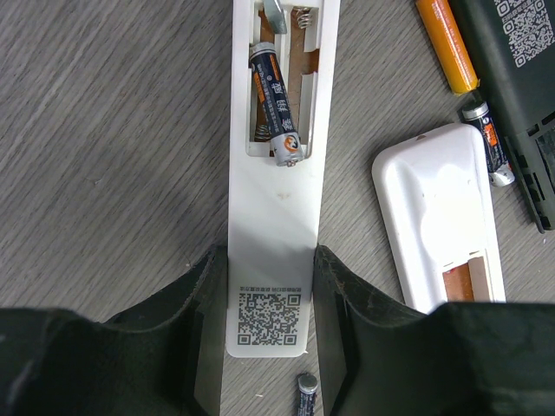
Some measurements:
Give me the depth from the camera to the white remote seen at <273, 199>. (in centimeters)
about 12.6 centimeters
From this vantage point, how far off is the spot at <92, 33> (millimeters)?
about 120 millimeters
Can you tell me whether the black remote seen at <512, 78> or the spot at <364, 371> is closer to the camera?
the spot at <364, 371>
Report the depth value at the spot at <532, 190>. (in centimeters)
about 16.3 centimeters
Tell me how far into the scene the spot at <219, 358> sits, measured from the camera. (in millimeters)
about 112 millimeters
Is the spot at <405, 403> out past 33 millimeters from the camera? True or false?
true
